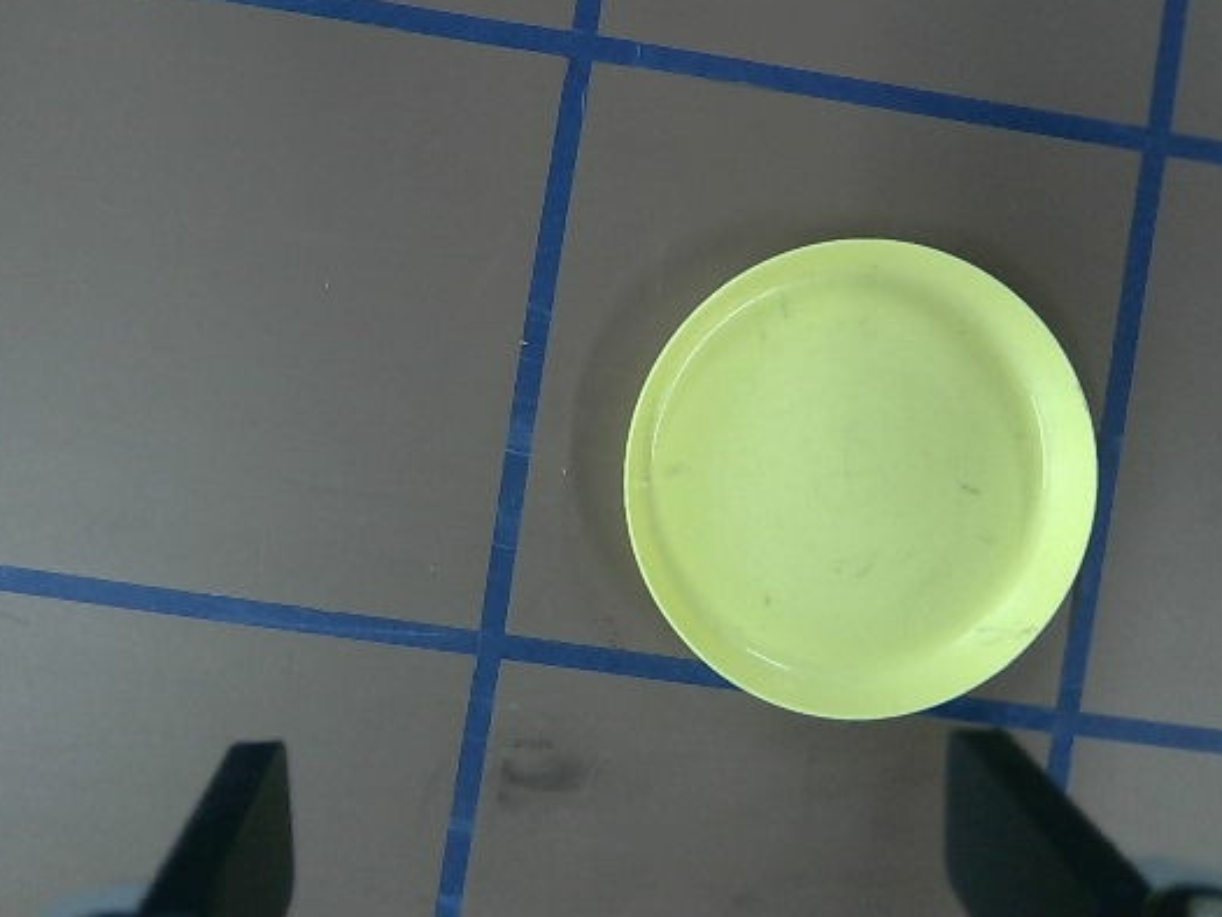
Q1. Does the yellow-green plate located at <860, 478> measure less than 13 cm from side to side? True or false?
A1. False.

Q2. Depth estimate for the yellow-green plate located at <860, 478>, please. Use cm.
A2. About 42.6 cm.

